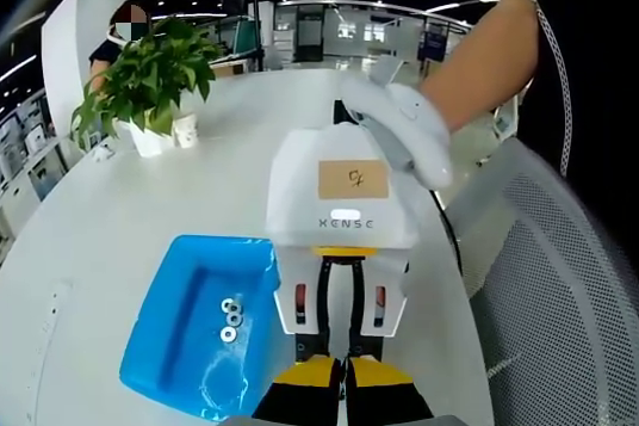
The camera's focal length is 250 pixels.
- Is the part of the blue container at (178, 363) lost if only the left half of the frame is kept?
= no
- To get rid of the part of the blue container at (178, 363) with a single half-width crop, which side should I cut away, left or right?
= left
